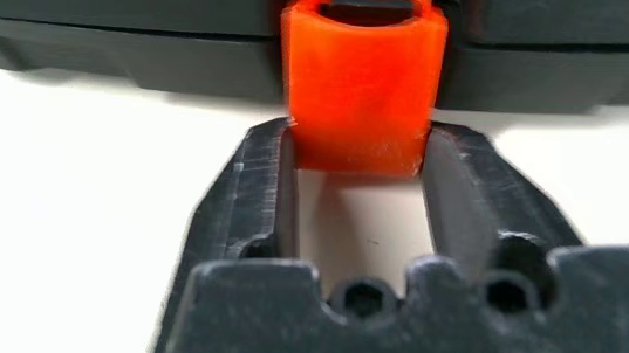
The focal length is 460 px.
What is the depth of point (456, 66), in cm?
9.8
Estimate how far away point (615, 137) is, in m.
0.117
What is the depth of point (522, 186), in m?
0.070
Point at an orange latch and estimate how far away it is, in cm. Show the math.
Pixel: (359, 83)
Edges: (284, 75), (440, 81)
Apparent size = √((440 − 284)² + (81 − 75)²) = 156 px
Real size ≈ 2.9 cm
Distance from the camera = focal length × real size ÷ apparent size = 460 × 2.9 ÷ 156 = 8.6 cm
